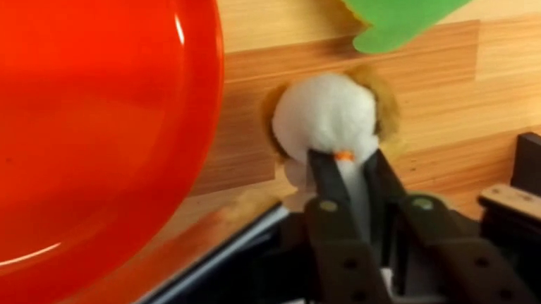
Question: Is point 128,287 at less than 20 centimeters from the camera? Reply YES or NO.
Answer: YES

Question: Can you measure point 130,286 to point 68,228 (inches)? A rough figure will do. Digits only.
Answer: 5

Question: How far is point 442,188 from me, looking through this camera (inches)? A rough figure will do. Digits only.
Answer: 10

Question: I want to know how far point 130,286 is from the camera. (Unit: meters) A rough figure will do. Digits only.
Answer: 0.10

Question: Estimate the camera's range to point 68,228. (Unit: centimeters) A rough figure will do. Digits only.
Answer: 21

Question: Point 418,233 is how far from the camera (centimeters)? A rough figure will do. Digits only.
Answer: 11

